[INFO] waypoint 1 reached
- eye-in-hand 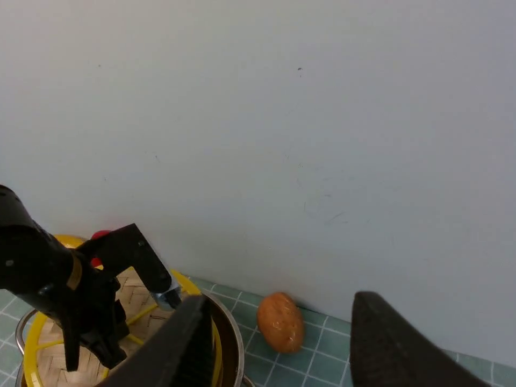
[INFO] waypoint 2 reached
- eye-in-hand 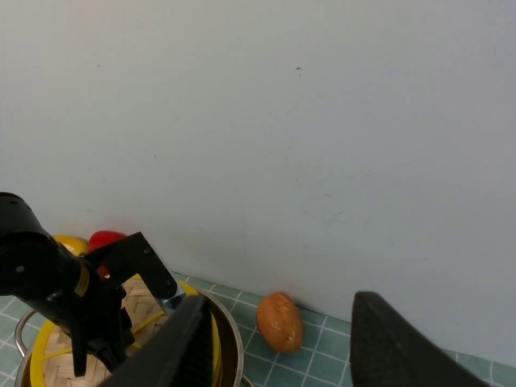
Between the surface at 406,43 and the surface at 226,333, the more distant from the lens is the surface at 226,333.
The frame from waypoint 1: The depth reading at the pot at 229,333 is 65.5 centimeters.
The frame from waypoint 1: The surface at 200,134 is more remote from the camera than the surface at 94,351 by 12.8 centimeters.
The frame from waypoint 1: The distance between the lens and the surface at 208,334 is 10.8 centimeters.
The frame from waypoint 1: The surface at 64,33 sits 61.5 centimeters from the camera.
